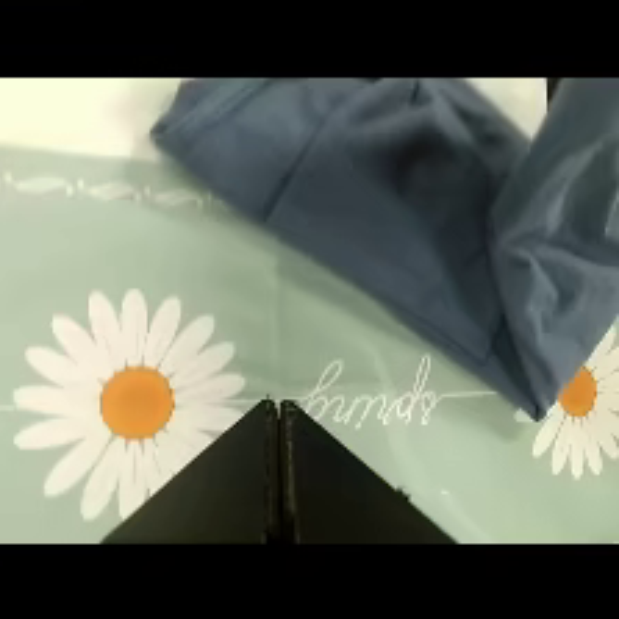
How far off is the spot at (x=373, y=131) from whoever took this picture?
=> About 42.7 centimeters.
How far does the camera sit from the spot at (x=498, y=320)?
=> Its depth is about 45.5 centimeters.
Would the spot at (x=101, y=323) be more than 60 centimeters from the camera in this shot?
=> nope
